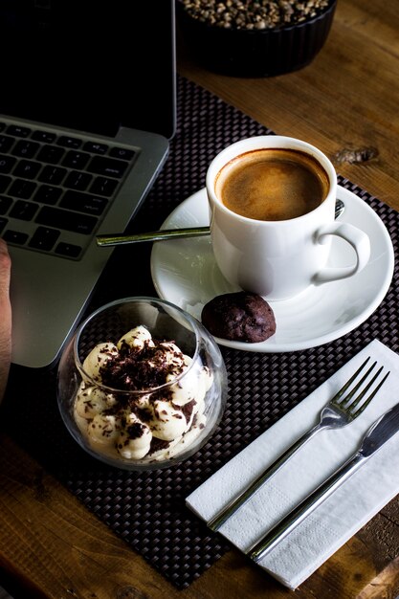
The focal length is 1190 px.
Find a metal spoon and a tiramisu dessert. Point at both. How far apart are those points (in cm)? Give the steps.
Metal spoon: at (172, 232), depth ≈ 81.1 cm
Tiramisu dessert: at (140, 407), depth ≈ 67.6 cm
Offset in the image plane ≈ 10.8 cm
Depth offset = 81.1 - 67.6 = 13.5 cm
Distance = sqrt(offset in the image plane^2 + depth offset^2) = sqrt(10.8^2 + 13.5^2) = 17.3 cm
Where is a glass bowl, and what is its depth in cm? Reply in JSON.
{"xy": [142, 385], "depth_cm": 68.2}
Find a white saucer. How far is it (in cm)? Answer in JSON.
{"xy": [297, 314], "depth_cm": 77.5}
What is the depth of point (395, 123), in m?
0.92
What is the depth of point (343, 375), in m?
0.75
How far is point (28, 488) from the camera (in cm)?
72.8
